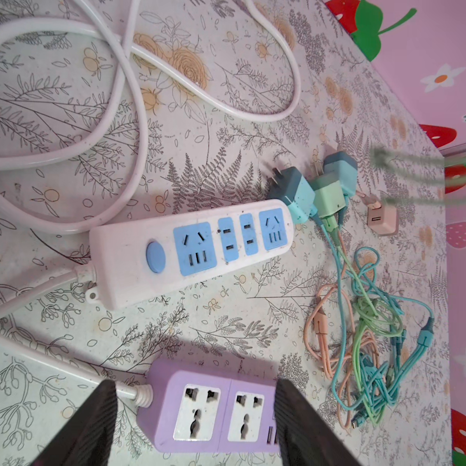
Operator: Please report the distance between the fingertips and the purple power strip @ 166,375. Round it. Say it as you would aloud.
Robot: Four inches.
